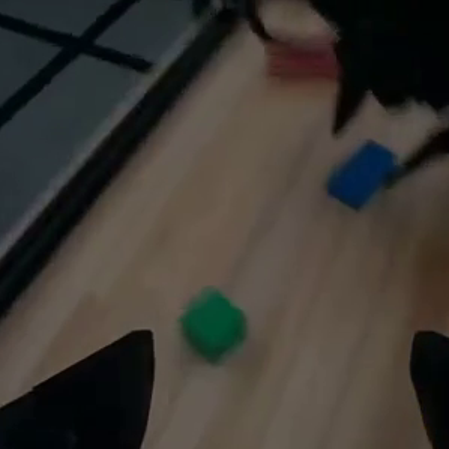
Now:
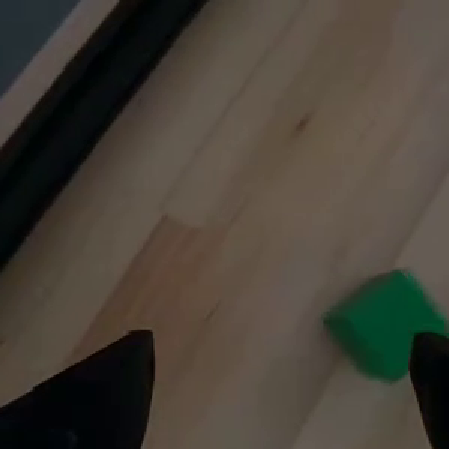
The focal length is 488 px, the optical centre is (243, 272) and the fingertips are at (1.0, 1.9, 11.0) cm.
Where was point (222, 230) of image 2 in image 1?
[119, 294]
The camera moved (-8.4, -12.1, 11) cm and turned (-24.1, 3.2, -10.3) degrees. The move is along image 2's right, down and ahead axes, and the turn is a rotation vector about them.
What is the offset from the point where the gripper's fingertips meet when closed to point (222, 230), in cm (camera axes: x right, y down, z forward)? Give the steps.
Same point in image 1: (119, 294)
Lens distortion: small
Without the rotation = (119, 294) rotated by (24.1, -3.2, 10.3) degrees = (95, 50)
Parallax in y = 50 - 230 = -180 px
Pixels from centre = 50 - 272 = -222 px
Depth = (focal length × move down - pixels from centre × move ahead) / parallax = (488 × (-12.1) - (-222) × 11) / (-180) = (-5904.8 - (-2442)) / (-180) = -3462.8 / (-180) = 19.2 cm
Right of the camera = (x - centre x) × depth / focal length = (222 - 243) × 19.2 / 488 = -0.8 cm
Down from the camera = (y - centre y) × depth / focal length = (230 - 272) × 19.2 / 488 = -1.7 cm
From the fingertips = (right, down, depth) - fingertips = (-0.8, -1.7, 19.2) - (1.0, 1.9, 11.0) = (-1.8, -3.6, 8.2) cm
Between the fingers? no
